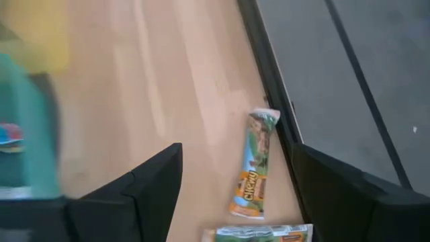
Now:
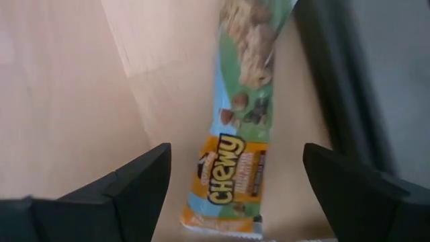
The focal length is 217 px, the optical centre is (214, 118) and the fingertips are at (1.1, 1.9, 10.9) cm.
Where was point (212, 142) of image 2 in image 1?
[245, 173]
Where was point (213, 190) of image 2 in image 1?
[245, 194]
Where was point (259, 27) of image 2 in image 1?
[264, 132]
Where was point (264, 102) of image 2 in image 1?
[266, 160]
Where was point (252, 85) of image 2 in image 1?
[261, 153]
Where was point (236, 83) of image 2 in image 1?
[256, 151]
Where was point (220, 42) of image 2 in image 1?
[249, 135]
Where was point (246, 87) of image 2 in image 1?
[259, 153]
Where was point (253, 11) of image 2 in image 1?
[261, 126]
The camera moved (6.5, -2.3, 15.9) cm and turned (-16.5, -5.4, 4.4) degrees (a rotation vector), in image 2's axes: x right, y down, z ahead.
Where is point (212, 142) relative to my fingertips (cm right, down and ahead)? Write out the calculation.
In image 1: (245, 173)
Lens distortion: small
Corrected for the turn = (245, 173) rotated by (16.5, 5.4, -4.4) degrees = (267, 107)
Parallax in x = 267 - 212 = 55 px
Pixels from centre = 267 - 214 = 53 px
Depth = (focal length · move right - pixels from centre · move ahead) / parallax = (217 · 6.5 - 53 · 15.9) / 55 = (1410.5 - 842.7) / 55 = 567.8 / 55 = 10.3 cm
Right of the camera = (x - centre x) · depth / focal length = (212 - 214) · 10.3 / 217 = -0.1 cm
Down from the camera = (y - centre y) · depth / focal length = (142 - 118) · 10.3 / 217 = 1.1 cm
From the fingertips = (right, down, depth) - fingertips = (-0.1, 1.1, 10.3) - (1.1, 1.9, 10.9) = (-1.2, -0.8, -0.6) cm
Between the fingers? yes
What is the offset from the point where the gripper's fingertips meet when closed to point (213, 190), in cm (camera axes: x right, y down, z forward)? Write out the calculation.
In image 1: (245, 194)
Lens distortion: small
Corrected for the turn = (245, 194) rotated by (16.5, 5.4, -4.4) degrees = (267, 126)
Parallax in y = 126 - 190 = -64 px
Pixels from centre = 126 - 118 = 8 px
Depth = (focal length · move down - pixels from centre · move ahead) / parallax = (217 · (-2.3) - 8 · 15.9) / (-64) = (-499.1 - 127.2) / (-64) = -626.3 / (-64) = 9.8 cm
Right of the camera = (x - centre x) · depth / focal length = (213 - 214) · 9.8 / 217 = 0.0 cm
Down from the camera = (y - centre y) · depth / focal length = (190 - 118) · 9.8 / 217 = 3.3 cm
From the fingertips = (right, down, depth) - fingertips = (0.0, 3.3, 9.8) - (1.1, 1.9, 10.9) = (-1.1, 1.4, -1.1) cm
Between the fingers? yes
